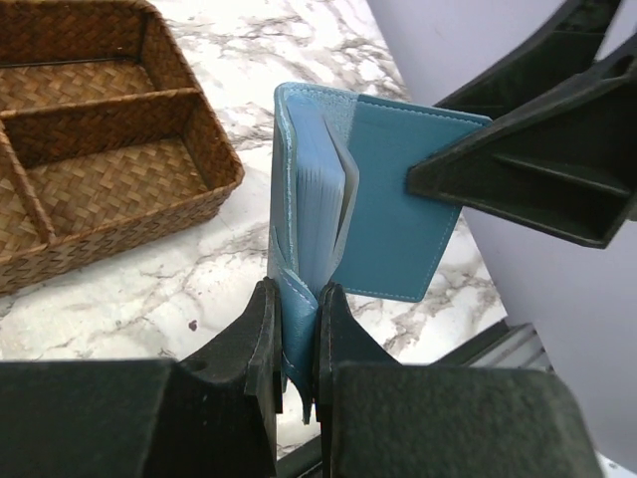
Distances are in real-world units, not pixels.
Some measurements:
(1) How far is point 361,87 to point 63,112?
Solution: Approximately 0.425 m
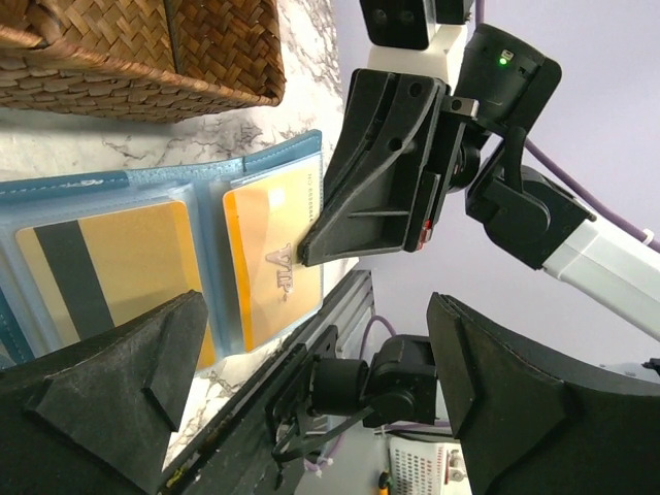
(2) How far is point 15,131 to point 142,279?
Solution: Approximately 0.092 m
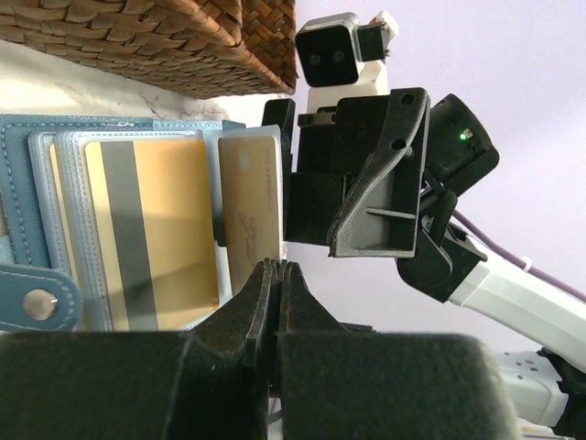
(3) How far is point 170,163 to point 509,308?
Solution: Approximately 0.322 m
